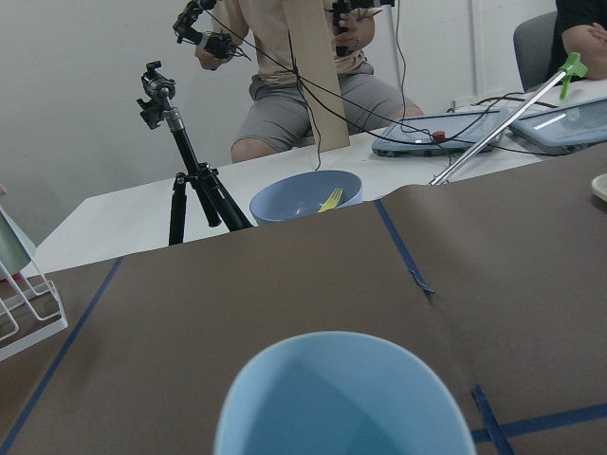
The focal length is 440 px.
Q: quick q: pixel [285, 126] under 350 cm from the cam? (yes/no)
A: Yes.
Q: Could you estimate how far pixel [420, 191] is from the camera?
A: 63.5 cm.
Q: I want to know how far pixel [194, 283] is from the camera.
A: 55.9 cm.
Q: I'd like to know which is nearer the camera: pixel [303, 80] or pixel [471, 429].
A: Pixel [471, 429].
Q: Find the distance between pixel [495, 203] and pixel [536, 191].
A: 5.7 cm.
Q: Pixel [536, 191] — depth?
A: 57.1 cm.
